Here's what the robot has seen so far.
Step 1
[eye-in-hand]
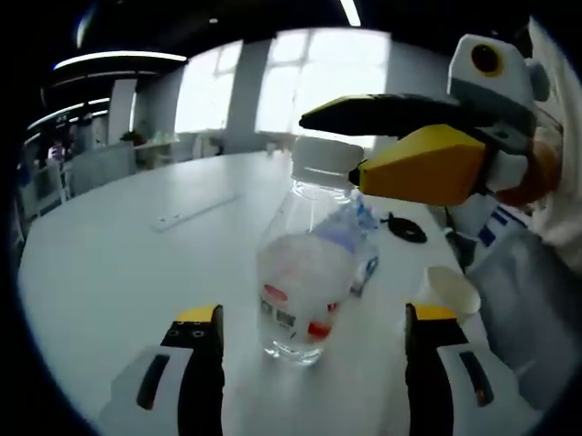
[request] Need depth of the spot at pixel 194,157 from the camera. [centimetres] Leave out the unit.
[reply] 266
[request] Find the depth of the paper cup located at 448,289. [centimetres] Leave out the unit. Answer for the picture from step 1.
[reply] 13
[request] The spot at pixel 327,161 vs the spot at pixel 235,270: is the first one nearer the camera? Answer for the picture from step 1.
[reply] Yes.
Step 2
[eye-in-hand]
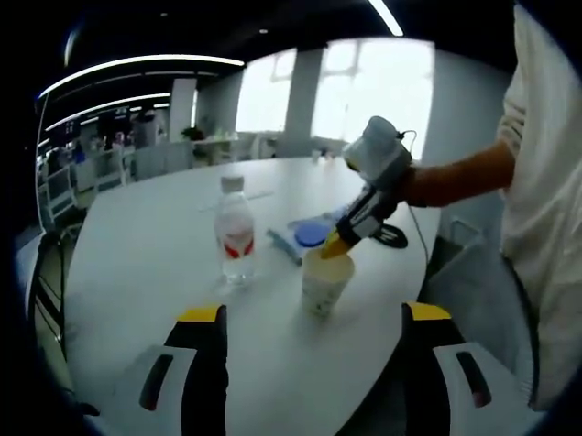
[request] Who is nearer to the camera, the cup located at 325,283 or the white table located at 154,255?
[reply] cup
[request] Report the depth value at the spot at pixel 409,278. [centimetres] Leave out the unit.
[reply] 34
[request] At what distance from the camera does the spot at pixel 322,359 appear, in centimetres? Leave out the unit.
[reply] 20
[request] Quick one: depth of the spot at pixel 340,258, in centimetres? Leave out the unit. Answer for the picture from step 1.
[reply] 8
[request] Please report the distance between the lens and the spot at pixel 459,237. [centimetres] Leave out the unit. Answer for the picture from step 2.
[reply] 117
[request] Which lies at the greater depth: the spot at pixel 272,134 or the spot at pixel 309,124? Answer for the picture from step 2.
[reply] spot at pixel 272,134
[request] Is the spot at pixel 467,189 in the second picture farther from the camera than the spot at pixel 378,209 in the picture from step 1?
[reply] No.
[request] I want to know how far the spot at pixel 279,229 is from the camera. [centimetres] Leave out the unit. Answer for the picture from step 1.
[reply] 9
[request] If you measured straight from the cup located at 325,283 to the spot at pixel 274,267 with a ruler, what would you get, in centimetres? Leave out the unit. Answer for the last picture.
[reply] 16
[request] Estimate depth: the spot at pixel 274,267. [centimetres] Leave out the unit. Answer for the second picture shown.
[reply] 36
